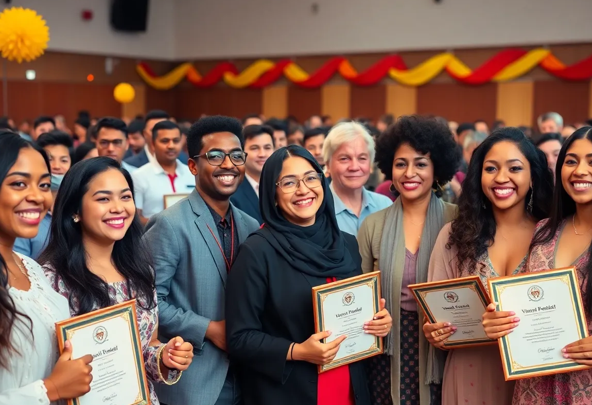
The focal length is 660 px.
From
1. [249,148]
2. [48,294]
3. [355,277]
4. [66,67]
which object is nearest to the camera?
[48,294]

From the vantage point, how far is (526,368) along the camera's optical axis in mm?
2413

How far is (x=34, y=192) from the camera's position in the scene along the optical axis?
1.90 meters

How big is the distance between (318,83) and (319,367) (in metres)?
15.6

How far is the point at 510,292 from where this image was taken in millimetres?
2413

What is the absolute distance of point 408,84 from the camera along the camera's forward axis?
16169 mm

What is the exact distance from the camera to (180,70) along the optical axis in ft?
66.5

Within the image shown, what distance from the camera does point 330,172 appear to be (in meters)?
3.87

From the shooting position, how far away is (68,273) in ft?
7.48

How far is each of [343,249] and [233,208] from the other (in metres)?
0.55

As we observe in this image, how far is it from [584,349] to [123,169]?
1.80m

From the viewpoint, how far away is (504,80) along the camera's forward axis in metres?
15.0

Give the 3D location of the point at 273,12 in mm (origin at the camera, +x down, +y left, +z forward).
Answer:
(-5202, 627, 18219)

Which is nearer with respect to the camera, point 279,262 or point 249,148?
point 279,262

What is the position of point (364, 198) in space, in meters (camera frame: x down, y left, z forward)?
(-0.02, -0.39, 3.75)

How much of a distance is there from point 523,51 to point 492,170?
1295cm

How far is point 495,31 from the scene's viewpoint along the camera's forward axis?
48.4 feet

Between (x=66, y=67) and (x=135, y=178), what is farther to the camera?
(x=66, y=67)

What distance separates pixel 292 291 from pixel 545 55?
13.3 metres

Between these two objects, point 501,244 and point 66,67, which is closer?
point 501,244

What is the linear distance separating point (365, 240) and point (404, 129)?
0.57 meters

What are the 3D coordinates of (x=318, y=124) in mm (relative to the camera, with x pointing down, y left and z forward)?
(-1565, -448, 13290)

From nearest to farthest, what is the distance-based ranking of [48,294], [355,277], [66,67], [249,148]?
[48,294]
[355,277]
[249,148]
[66,67]
